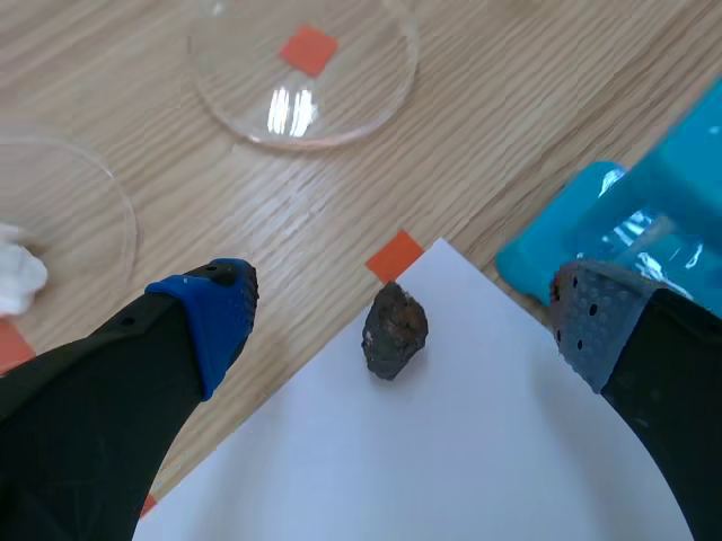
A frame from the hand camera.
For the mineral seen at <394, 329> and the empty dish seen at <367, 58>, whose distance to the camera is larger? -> I think the empty dish.
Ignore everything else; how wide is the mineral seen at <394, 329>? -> Roughly 2 centimetres.
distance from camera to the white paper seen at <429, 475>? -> The camera is 13 centimetres from the white paper seen at <429, 475>.
